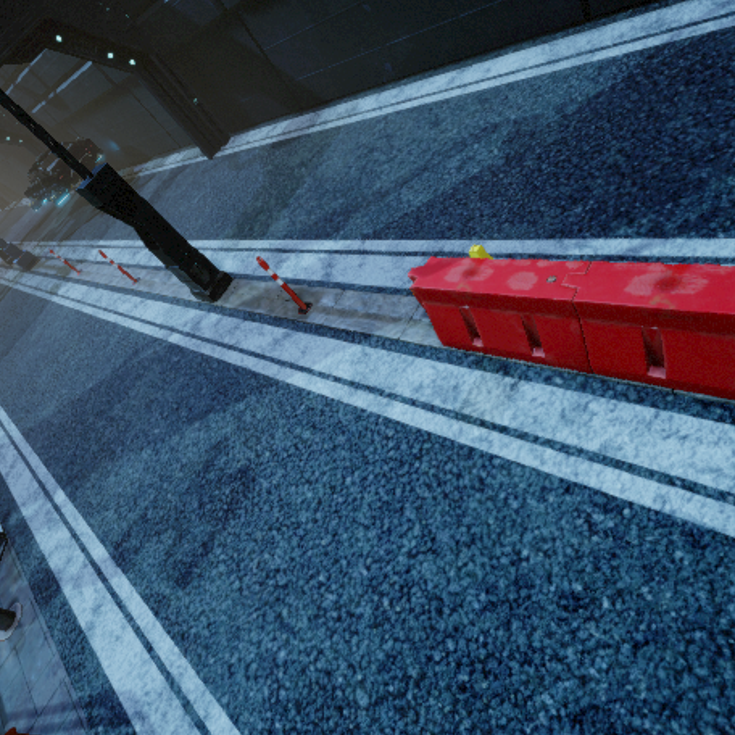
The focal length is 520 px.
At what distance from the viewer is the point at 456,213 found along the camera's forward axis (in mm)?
6167

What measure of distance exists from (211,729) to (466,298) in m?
4.03

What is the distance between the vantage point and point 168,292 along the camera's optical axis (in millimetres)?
9479

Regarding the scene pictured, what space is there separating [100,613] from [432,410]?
4330 mm

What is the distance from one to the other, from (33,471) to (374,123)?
8.34 metres

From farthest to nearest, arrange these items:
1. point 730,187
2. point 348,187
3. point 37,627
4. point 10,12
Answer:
1. point 10,12
2. point 348,187
3. point 37,627
4. point 730,187

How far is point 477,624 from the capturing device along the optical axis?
3523 mm

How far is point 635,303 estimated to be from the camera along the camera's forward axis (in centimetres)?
335

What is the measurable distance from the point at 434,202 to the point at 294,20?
5.30 meters

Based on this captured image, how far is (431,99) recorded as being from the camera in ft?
26.7

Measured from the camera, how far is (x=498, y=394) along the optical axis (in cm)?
447

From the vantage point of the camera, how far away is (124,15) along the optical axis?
34.9 feet

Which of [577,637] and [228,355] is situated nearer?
[577,637]

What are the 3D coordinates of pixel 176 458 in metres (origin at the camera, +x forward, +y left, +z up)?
(6.38, 2.46, -1.16)

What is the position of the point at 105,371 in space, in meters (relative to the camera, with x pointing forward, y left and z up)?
(9.07, 4.84, -0.07)

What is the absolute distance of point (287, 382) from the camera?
6.05 m

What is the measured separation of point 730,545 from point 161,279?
9.69 m

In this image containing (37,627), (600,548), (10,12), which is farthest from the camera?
(10,12)

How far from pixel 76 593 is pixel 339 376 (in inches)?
163

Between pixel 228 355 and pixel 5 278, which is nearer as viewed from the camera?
pixel 228 355

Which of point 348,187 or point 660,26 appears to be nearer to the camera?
point 660,26

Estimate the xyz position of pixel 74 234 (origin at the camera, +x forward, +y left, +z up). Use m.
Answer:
(16.81, 10.07, 4.56)

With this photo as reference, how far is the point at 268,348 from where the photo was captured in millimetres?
6666
